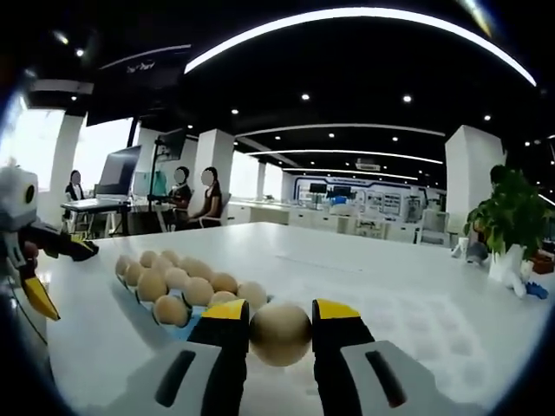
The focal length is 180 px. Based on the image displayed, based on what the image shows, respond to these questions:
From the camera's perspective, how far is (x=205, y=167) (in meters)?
4.372

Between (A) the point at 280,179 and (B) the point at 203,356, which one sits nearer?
(B) the point at 203,356

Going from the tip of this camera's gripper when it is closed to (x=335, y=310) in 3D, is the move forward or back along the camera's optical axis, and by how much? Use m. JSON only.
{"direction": "back", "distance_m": 0.039}

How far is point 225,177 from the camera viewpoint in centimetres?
492.1

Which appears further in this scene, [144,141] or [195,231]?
[144,141]

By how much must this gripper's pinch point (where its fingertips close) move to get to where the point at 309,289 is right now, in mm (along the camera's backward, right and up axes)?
(-142, 34, -63)

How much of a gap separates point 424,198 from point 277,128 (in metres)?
5.232

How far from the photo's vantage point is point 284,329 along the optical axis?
83mm

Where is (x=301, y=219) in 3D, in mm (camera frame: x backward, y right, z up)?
(-2943, 332, -74)

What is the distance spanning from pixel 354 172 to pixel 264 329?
6439 millimetres

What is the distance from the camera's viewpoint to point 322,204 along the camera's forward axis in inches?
234.45

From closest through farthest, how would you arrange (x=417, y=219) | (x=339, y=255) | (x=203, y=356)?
1. (x=203, y=356)
2. (x=339, y=255)
3. (x=417, y=219)

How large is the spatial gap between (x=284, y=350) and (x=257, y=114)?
173.58 inches

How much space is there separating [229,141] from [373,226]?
13.912 feet

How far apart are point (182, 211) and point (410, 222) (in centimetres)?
385.0

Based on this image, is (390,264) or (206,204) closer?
(390,264)

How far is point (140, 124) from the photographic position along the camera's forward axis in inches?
129.79

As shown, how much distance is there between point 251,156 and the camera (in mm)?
5937

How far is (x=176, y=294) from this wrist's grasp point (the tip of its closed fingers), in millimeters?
159

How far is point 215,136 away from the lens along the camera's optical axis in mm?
4219

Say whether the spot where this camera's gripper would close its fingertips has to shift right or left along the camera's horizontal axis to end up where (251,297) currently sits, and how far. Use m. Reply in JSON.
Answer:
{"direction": "left", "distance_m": 0.048}

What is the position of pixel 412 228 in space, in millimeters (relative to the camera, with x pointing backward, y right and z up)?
(-2192, 1938, -196)

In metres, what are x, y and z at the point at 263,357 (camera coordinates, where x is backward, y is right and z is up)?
(-0.082, -0.010, -0.083)

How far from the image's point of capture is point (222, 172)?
4753 mm

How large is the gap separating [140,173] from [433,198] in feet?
27.963

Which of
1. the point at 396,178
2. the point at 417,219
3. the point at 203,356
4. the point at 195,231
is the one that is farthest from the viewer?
the point at 396,178

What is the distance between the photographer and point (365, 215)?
301.8 centimetres
